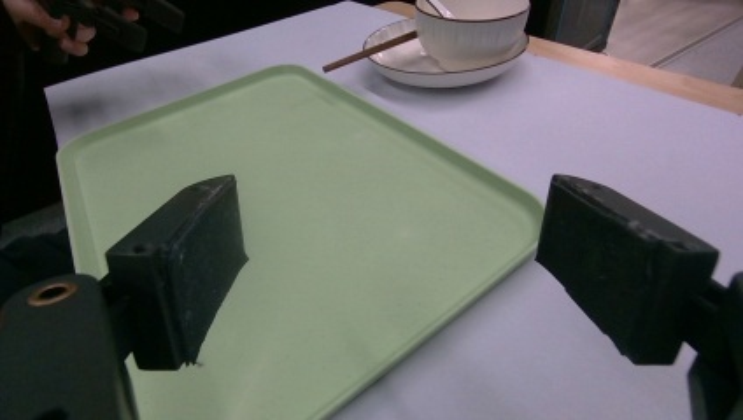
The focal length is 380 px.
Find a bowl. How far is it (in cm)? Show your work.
Position in the image: (468, 39)
Edge pixels: (417, 34), (523, 34)
Span in pixels = 523 − 417 = 106 px
Actual span ≈ 10.4 cm
Distance from the camera = focal length × actual span / span in pixels = 380 × 10.4 / 106 = 37.3 cm
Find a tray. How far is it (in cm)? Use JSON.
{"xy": [388, 230], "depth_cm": 25.7}
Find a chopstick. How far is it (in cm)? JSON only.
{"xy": [410, 35], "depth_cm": 43.6}
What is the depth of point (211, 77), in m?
0.495
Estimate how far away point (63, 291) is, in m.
0.065
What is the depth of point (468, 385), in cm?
17.9
